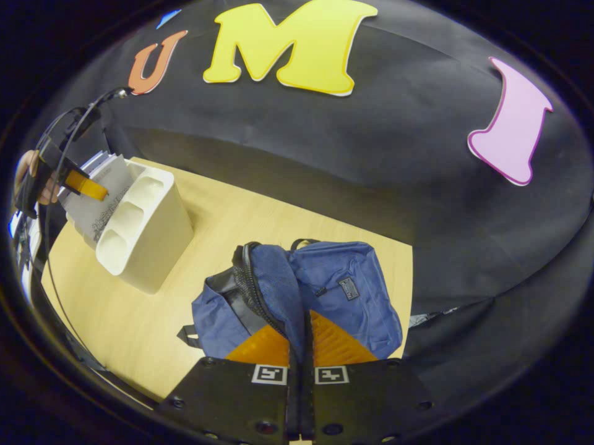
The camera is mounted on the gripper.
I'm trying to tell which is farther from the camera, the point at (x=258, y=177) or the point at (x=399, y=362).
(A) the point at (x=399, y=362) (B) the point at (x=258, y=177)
B
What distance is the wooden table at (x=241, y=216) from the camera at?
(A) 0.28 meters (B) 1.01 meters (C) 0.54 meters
C
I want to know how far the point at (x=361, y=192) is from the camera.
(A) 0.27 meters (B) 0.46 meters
B
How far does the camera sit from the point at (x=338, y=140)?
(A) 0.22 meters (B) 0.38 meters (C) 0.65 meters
B
